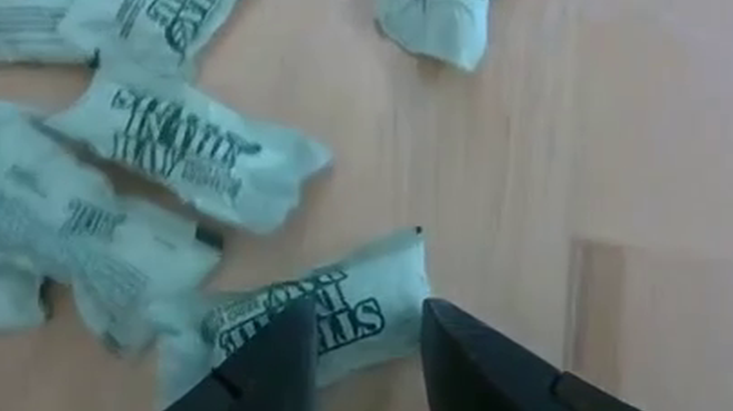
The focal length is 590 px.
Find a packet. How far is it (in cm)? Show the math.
Position in the image: (234, 162)
Endpoints: (82, 97), (299, 194)
Apparent size = sqrt((299 - 82)**2 + (194 - 97)**2) = 238 px
Physical size ~ 5.2 cm
Depth = focal length * physical size / apparent size = 590 * 5.2 / 238 = 12.9 cm
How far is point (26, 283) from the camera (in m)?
0.116
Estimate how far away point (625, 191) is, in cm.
12.3
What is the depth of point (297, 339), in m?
0.087
